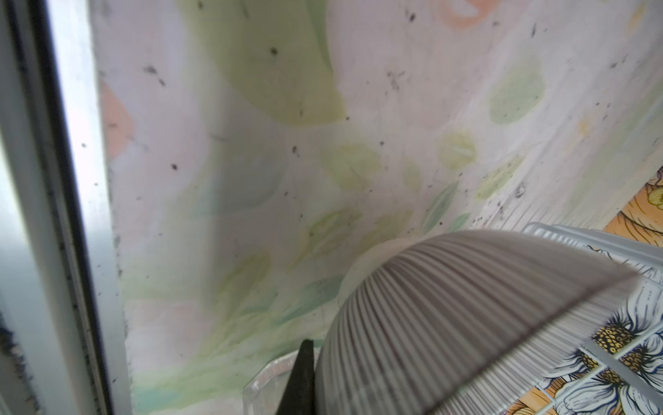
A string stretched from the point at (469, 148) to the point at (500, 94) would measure 2.6 cm.
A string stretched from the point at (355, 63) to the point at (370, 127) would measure 2.2 cm.
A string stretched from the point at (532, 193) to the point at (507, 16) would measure 15.7 cm.
